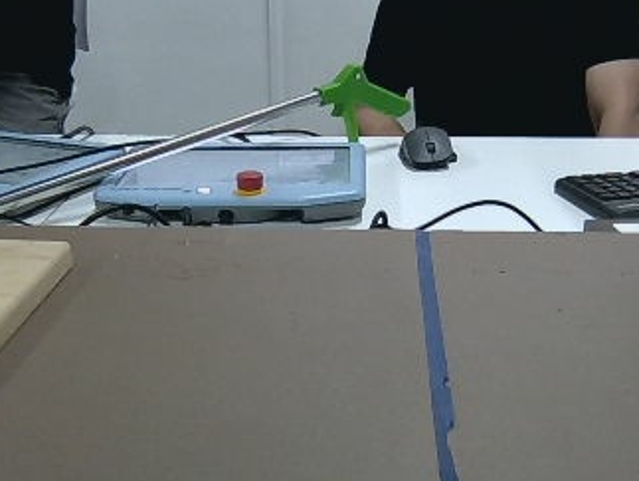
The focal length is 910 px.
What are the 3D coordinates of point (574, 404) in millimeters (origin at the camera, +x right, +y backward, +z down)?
(124, -438, 80)

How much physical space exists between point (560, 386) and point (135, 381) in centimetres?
21.4

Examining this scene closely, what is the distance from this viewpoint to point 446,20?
1.657 meters

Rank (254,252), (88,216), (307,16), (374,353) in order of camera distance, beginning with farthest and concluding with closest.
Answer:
(307,16) > (88,216) > (254,252) > (374,353)

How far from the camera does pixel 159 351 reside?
0.490m

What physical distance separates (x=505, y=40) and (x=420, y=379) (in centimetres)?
125.5

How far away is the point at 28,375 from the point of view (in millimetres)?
466

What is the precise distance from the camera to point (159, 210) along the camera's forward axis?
3.205 ft

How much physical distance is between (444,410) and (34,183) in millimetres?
671

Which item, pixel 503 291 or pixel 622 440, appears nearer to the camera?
pixel 622 440

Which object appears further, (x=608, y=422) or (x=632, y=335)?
(x=632, y=335)

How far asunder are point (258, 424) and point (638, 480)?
169 mm

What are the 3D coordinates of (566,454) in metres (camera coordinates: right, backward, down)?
(0.109, -0.398, 0.094)

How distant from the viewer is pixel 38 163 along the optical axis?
1076mm

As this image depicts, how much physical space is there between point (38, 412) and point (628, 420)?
27.9 cm

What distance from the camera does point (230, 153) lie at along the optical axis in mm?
1137

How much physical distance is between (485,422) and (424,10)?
4.453 ft

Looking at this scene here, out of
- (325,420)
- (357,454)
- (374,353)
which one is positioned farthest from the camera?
(374,353)

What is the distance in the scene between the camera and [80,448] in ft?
1.324

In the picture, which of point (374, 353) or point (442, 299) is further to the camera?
point (442, 299)

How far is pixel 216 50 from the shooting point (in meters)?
2.514

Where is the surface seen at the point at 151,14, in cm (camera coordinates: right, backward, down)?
(-44.8, -249.3, -60.0)

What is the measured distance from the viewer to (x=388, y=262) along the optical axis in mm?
612
